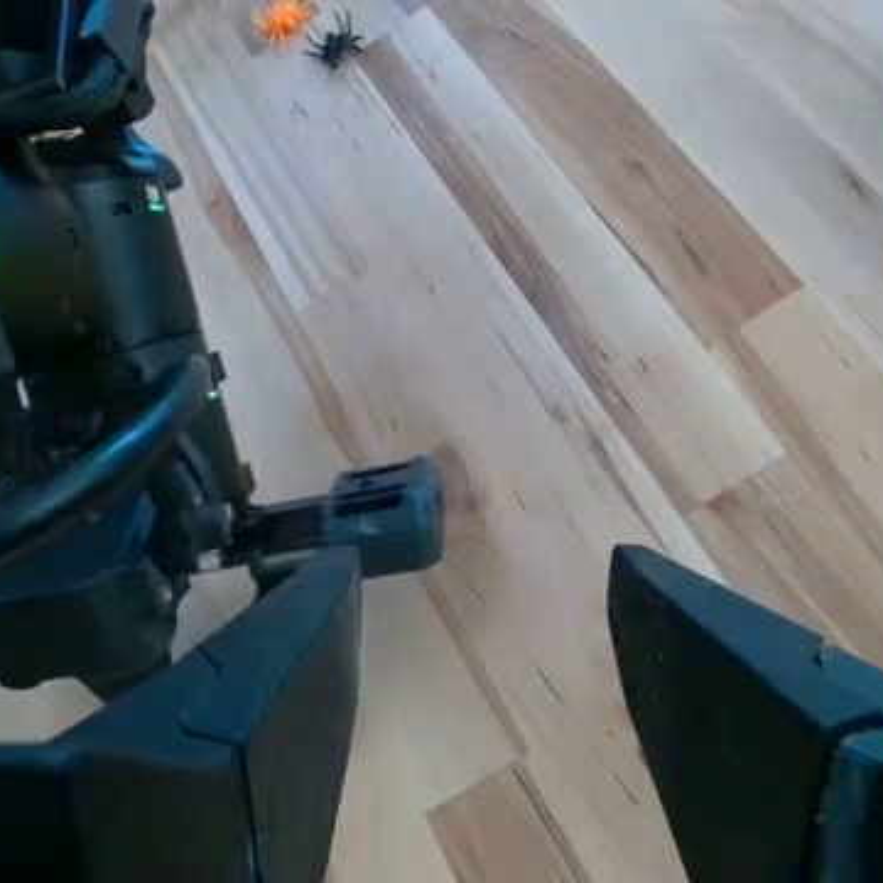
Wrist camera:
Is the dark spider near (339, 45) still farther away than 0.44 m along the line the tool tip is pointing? No.
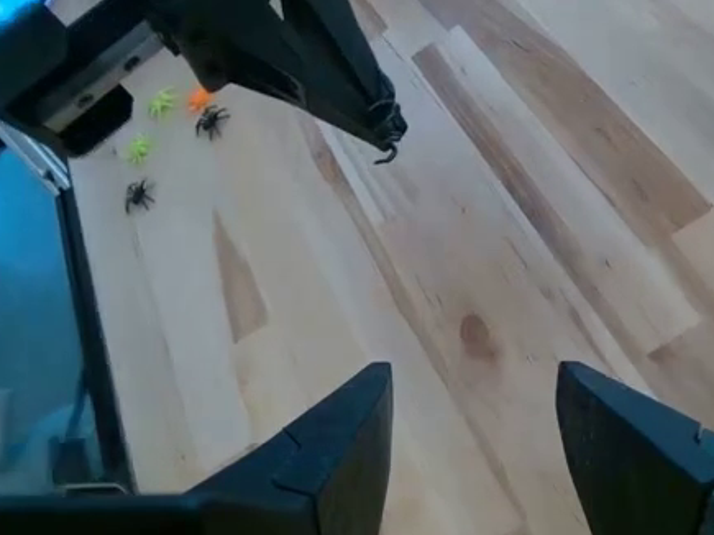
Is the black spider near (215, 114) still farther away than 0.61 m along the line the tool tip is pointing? No.
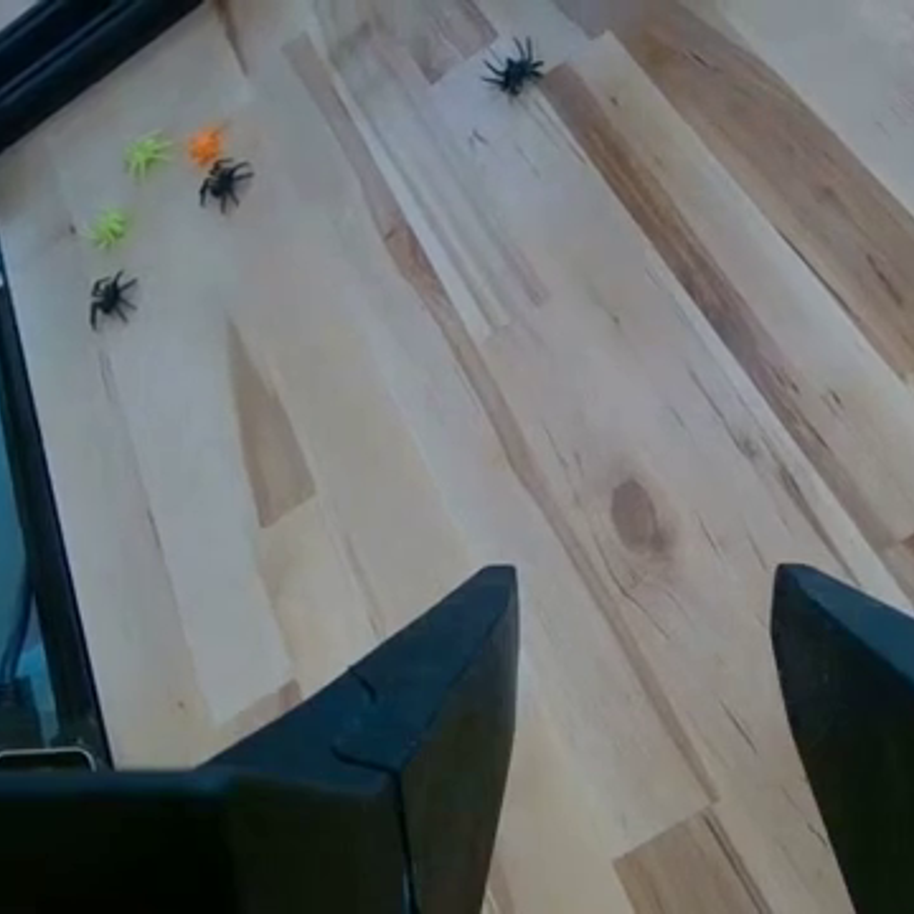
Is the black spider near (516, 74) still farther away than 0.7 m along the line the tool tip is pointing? No.
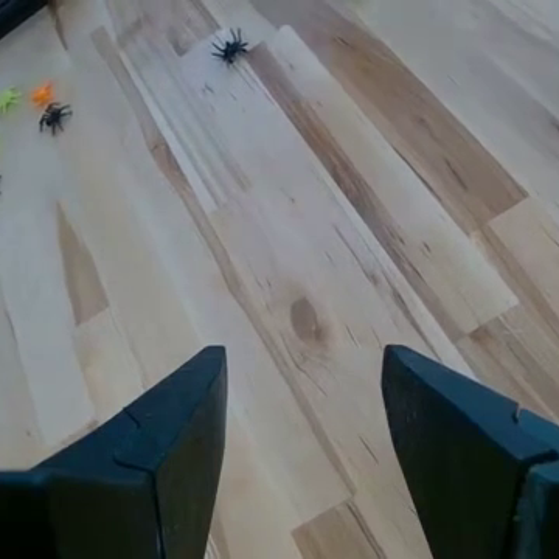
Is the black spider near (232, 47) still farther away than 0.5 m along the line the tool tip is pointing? No.
